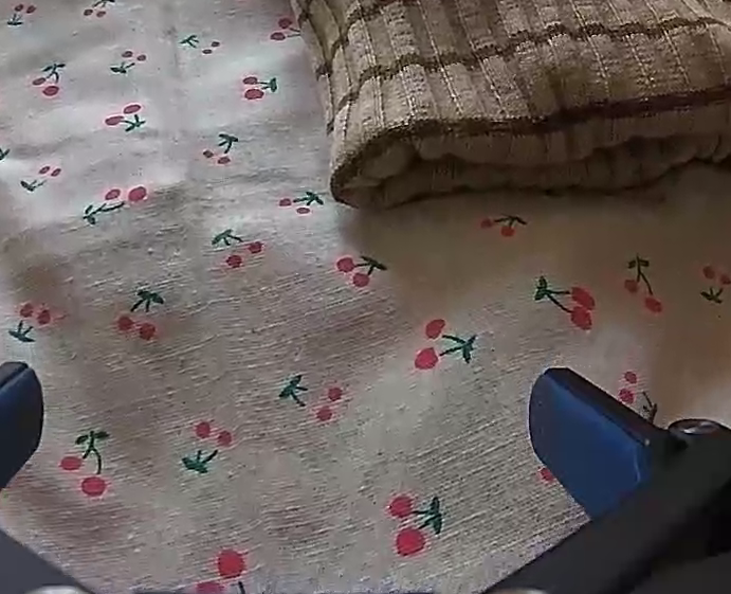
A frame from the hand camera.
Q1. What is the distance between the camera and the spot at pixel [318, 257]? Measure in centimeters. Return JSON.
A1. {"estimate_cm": 20.4}

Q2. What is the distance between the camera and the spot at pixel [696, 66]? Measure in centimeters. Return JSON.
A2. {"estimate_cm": 20.4}

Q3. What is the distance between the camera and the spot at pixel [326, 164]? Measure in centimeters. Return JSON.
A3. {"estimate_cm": 23.0}

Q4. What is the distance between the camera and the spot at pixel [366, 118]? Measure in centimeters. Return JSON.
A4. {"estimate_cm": 20.3}

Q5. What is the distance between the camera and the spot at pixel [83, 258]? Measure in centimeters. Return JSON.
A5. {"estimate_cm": 20.4}

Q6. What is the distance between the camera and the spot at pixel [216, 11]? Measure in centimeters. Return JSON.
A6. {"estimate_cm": 28.3}

